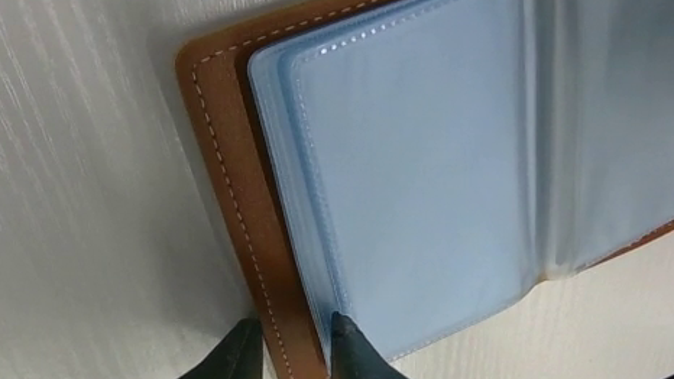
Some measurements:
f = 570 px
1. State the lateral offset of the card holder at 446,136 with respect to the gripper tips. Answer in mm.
35 mm right.
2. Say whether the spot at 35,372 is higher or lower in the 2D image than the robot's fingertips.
Lower.
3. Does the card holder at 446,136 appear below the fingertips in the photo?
No.
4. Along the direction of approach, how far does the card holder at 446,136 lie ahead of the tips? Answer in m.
Roughly 0.026 m.
